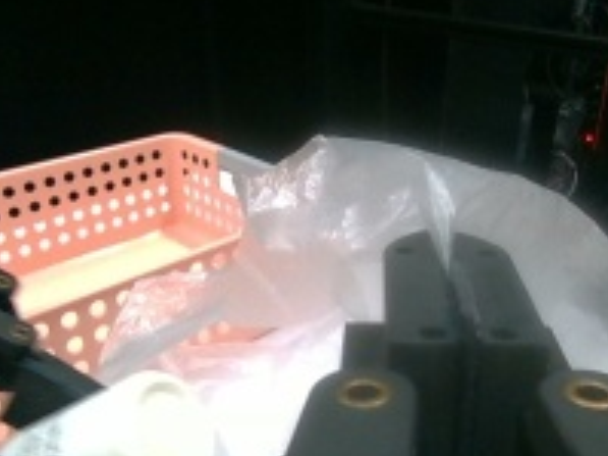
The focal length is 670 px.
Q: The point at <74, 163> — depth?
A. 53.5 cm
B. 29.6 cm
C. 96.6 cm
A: A. 53.5 cm
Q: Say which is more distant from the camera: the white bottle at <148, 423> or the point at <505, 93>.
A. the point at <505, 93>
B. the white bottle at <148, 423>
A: A. the point at <505, 93>
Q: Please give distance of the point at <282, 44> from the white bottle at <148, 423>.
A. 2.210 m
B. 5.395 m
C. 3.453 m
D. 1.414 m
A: D. 1.414 m
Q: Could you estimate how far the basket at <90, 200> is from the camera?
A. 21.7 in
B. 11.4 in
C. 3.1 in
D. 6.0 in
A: A. 21.7 in
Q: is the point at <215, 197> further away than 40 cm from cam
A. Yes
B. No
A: A. Yes
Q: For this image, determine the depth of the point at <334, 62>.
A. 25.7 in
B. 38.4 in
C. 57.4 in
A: C. 57.4 in
